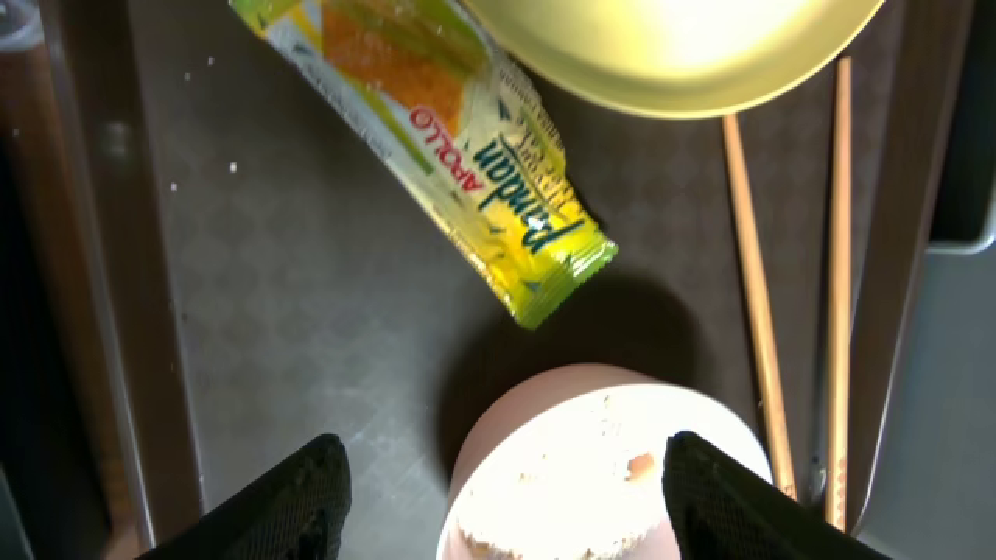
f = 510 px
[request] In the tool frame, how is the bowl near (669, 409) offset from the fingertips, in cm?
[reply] Measured from the fingertips in gripper coordinates, the bowl near (669, 409) lies 6.0 centimeters right, 4.6 centimeters down and 6.8 centimeters forward.
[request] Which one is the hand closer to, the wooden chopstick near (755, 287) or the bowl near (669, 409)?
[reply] The nearer one: the bowl.
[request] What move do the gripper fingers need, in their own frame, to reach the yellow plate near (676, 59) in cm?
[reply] 6.2 centimeters right, 6.4 centimeters up and 12.2 centimeters forward in the hand's frame.
